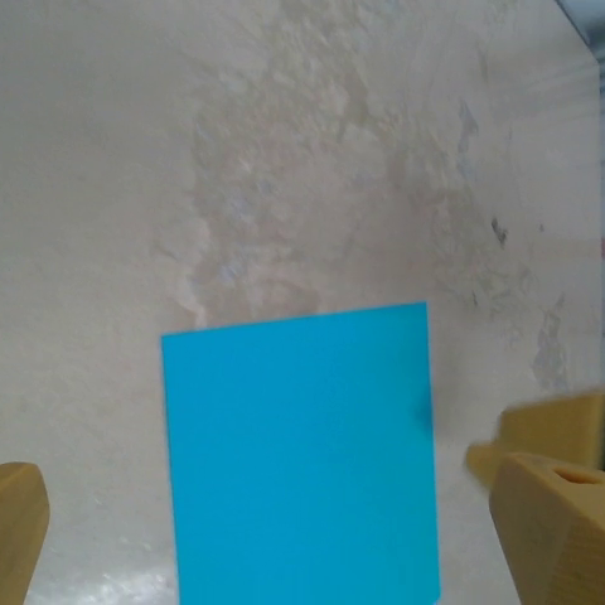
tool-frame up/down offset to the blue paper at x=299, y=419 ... down 8.2 centimeters
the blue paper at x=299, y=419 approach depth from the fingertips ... 11.6 centimeters
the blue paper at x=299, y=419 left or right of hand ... right
